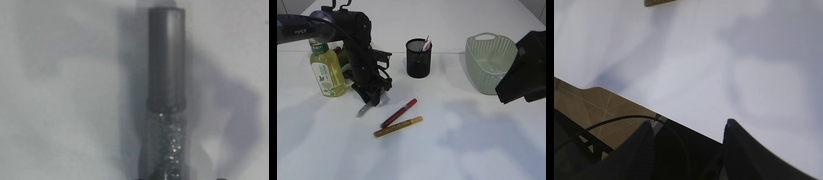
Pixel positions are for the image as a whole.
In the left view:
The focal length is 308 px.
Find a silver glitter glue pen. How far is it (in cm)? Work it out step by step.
Pixel: (166, 136)
Endpoints: (152, 143), (185, 143)
Apparent span = 185 - 152 = 33 px
Actual span ≈ 1.2 cm
Distance from the camera = focal length × actual span / apparent span = 308 × 1.2 / 33 = 11.2 cm
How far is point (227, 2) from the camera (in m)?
0.102
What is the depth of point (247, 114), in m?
0.119
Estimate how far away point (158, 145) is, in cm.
10.8
